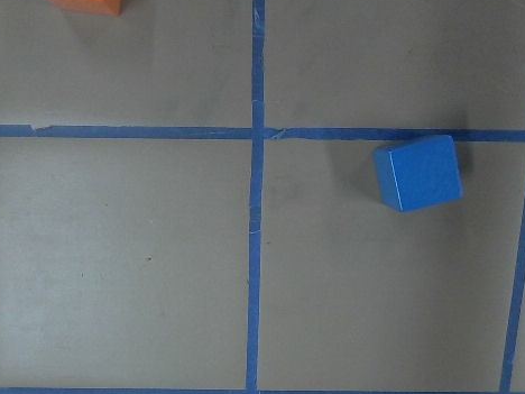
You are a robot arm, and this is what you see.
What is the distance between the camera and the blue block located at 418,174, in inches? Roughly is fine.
The camera is 16 inches from the blue block located at 418,174.

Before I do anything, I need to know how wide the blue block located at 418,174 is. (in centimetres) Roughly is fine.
Just about 6 centimetres.

